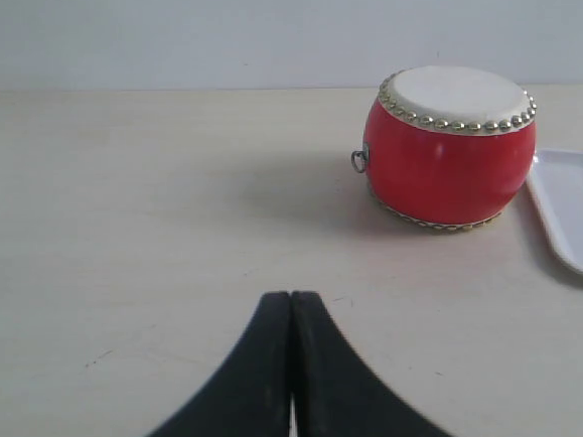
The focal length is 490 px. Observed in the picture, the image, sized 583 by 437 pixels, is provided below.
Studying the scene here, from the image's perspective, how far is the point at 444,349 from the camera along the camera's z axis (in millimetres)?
326

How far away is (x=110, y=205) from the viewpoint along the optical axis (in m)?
0.438

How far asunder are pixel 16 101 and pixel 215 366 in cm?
47.6

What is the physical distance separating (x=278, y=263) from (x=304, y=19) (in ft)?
1.142

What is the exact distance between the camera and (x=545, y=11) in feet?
2.000

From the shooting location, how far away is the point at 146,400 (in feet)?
0.962

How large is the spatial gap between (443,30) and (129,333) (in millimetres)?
516

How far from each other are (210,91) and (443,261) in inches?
15.37

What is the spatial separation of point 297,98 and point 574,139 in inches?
12.56

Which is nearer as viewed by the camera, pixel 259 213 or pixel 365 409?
pixel 365 409

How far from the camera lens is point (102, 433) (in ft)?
0.910

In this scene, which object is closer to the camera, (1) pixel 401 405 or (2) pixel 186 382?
(1) pixel 401 405

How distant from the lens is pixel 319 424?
0.068 m

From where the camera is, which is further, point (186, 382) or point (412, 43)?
point (412, 43)

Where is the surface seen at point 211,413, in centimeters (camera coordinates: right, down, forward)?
(-1.1, 2.7, 7.0)

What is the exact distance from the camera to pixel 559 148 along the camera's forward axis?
0.532 metres

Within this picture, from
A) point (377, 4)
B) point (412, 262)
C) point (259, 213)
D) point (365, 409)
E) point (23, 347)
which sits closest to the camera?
point (365, 409)

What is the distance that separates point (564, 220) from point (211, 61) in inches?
17.07

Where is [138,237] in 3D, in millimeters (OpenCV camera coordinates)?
(-125, 15, 406)

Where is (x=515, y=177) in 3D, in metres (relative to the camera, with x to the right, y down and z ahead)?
(0.176, -0.032, 0.396)

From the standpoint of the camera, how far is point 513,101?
0.383 metres

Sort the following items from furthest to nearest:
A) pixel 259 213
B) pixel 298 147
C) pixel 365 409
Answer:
pixel 298 147
pixel 259 213
pixel 365 409

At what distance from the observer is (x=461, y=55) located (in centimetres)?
63.8
